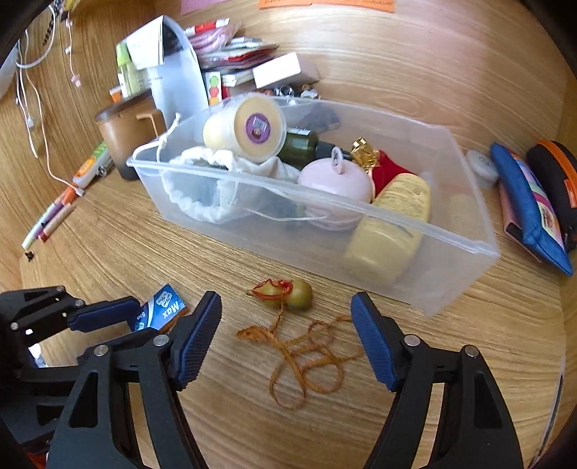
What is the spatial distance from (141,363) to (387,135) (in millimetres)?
256

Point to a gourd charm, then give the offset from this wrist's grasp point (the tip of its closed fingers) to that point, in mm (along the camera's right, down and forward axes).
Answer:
(289, 293), offset (1, -5, 2)

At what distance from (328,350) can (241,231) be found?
0.319ft

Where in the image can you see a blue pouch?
[530,209]

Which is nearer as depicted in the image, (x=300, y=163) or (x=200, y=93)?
(x=300, y=163)

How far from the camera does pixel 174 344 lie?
0.070 meters

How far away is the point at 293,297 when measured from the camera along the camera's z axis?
0.428 ft

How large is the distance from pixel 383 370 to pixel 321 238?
0.246ft

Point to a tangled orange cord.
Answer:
[307,361]

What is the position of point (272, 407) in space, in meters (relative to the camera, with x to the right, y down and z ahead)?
(-0.007, 0.095, 0.101)

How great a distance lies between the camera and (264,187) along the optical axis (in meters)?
0.107

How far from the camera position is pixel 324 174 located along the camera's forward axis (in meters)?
0.162

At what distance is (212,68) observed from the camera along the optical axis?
0.744 feet

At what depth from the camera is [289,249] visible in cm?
14.6

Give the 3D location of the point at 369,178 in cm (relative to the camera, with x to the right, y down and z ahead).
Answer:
(6.9, -5.0, 16.7)

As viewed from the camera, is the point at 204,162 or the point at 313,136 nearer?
the point at 204,162

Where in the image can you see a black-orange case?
(557, 173)

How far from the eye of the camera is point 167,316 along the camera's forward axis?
0.131 m

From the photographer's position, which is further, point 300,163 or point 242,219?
point 300,163

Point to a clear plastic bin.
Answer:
(451,271)

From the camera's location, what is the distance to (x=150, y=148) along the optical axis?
0.159 m

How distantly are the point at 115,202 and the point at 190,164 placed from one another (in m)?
0.173
